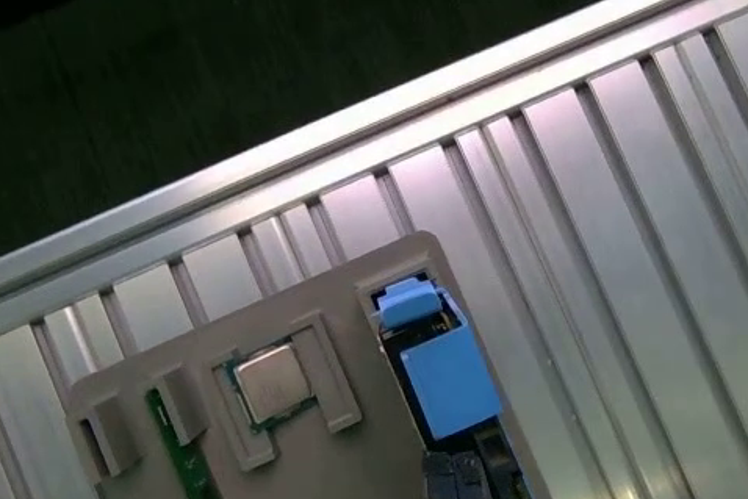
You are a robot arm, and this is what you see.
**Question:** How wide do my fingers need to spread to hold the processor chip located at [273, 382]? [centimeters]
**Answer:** I'd estimate 3.1 cm.

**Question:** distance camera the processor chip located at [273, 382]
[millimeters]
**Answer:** Roughly 309 mm from the viewpoint.

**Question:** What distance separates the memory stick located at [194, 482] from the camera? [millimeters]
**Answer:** 296 mm from the camera.

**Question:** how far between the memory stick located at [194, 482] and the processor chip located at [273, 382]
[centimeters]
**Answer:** I'd say 5.9 cm.

